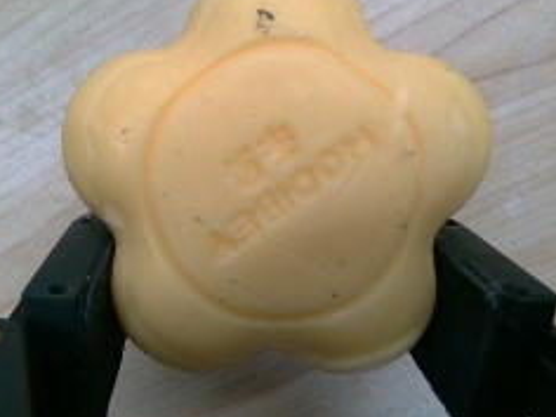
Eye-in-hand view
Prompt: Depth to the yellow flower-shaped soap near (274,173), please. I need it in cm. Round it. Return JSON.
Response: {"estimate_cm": 7}

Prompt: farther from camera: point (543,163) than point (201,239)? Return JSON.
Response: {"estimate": true}

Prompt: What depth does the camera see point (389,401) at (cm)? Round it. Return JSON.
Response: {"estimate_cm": 13}

